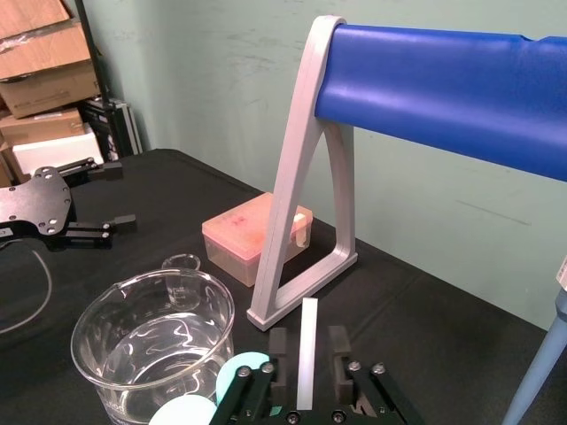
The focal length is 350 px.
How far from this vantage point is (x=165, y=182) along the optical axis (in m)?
0.63

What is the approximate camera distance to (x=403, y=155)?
68.5 centimetres

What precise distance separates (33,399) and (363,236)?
2.279 feet

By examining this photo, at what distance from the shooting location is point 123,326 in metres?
0.25

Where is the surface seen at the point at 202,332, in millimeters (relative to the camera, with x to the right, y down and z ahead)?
(-64, 87, 266)

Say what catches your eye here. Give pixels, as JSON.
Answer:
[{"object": "rod", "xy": [307, 340]}]

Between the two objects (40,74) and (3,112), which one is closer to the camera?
(40,74)

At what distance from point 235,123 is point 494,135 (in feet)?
3.06

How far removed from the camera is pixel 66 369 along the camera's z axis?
31.3 centimetres

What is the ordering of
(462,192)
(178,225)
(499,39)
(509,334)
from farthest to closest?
(462,192) → (178,225) → (509,334) → (499,39)

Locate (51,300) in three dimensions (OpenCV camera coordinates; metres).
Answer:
(-0.262, 0.092, 0.385)

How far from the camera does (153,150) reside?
2.506ft

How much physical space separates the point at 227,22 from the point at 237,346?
85.8cm

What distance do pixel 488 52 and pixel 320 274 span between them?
269 millimetres

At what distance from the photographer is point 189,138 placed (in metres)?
1.30

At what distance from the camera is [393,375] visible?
0.31 meters

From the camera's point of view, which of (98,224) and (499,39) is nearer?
(499,39)

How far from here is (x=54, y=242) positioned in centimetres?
30.2
